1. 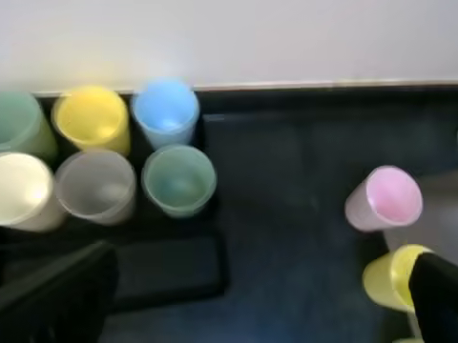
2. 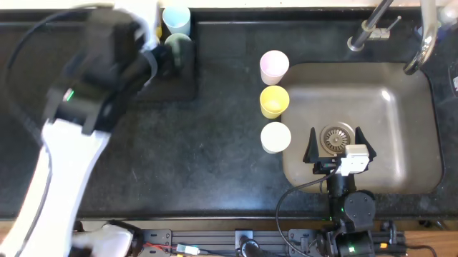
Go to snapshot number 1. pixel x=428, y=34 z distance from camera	37.9 centimeters
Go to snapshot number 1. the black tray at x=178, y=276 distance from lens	38.0 centimeters
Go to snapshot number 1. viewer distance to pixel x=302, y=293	39.2 centimeters
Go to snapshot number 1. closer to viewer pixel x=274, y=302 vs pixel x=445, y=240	pixel x=274, y=302
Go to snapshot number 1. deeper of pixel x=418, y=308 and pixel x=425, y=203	pixel x=425, y=203
